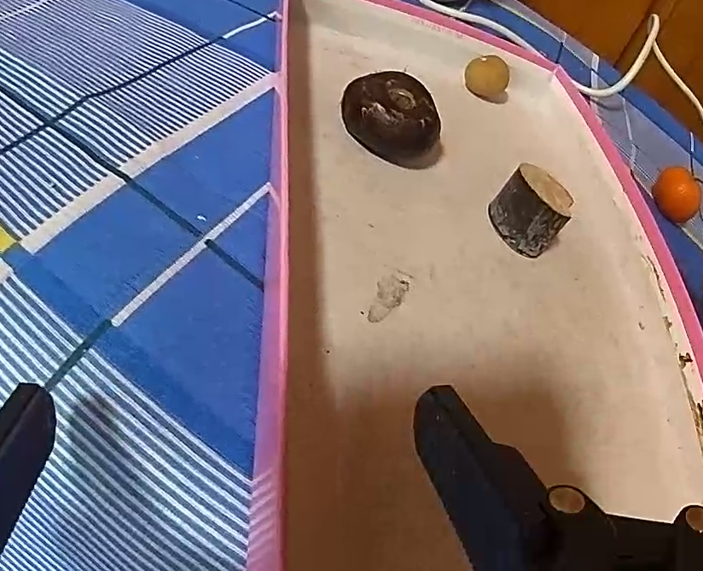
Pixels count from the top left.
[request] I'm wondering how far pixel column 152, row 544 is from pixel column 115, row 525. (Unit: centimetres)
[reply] 1.0 centimetres
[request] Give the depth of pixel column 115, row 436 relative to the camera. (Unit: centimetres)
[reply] 12.0 centimetres
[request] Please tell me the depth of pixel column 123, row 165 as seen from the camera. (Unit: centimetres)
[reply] 16.7 centimetres
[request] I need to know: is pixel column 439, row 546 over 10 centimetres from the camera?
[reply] yes
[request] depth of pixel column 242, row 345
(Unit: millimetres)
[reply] 147 millimetres
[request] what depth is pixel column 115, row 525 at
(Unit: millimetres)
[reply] 111 millimetres
